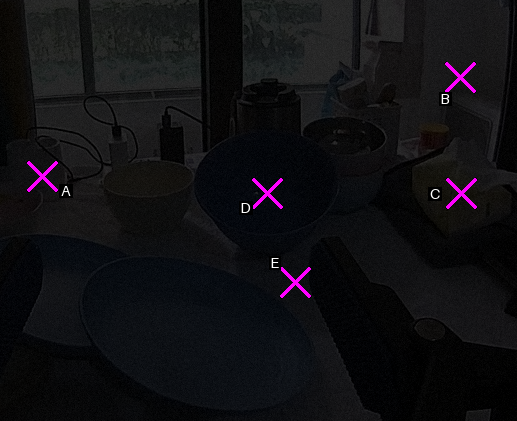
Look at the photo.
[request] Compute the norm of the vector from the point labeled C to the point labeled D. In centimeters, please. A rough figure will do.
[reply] 24 centimetres
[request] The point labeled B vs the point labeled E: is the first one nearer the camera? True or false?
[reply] false
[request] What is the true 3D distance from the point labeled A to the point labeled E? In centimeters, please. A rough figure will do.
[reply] 42 centimetres
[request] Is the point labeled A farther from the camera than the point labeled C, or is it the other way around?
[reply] the point labeled A
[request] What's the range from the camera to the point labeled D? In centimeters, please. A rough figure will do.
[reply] 54 centimetres
